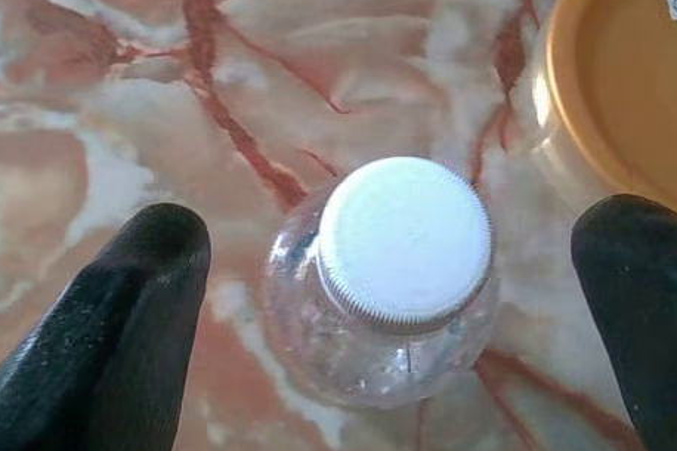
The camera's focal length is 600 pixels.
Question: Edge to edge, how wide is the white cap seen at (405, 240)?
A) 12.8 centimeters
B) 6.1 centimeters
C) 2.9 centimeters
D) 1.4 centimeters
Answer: C) 2.9 centimeters

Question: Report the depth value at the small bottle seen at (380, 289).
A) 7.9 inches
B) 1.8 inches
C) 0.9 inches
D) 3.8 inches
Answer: D) 3.8 inches

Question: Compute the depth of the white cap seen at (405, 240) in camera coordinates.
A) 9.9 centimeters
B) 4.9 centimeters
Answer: A) 9.9 centimeters

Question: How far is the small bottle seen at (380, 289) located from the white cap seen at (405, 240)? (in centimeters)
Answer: 0.9 centimeters

